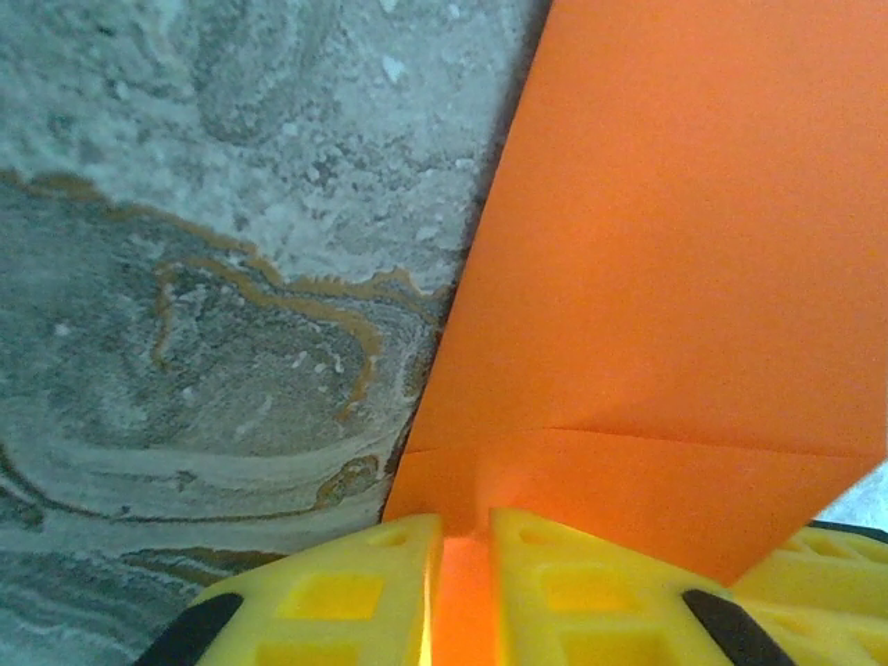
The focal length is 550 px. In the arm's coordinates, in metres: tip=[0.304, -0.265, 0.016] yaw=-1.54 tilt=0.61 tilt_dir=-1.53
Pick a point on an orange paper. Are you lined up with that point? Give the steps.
Orange paper: pixel (658, 380)
Spot straight below the gripper: (458, 538)
Offset right in the image ≈ 0.036 m
Offset up in the image ≈ 0.024 m
Image right, in the arm's axes = (cos(yaw), sin(yaw)) = (cos(-1.54), sin(-1.54)) = (0.031, -1.000)
Image up, in the arm's axes = (-sin(yaw), cos(yaw)) = (1.000, 0.031)
Move = offset right * image right + offset up * image up = 0.036 * (0.031, -1.000) + 0.024 * (1.000, 0.031) = (0.025, -0.035) m
Goal = tip + move = (0.304, -0.265) + (0.025, -0.035) = (0.329, -0.300) m
Distance to move = sqrt(0.025^2 + (-0.035)^2) = 0.043 m
Lined up (within 0.02 m)? 0.043 >= 0.02, so no
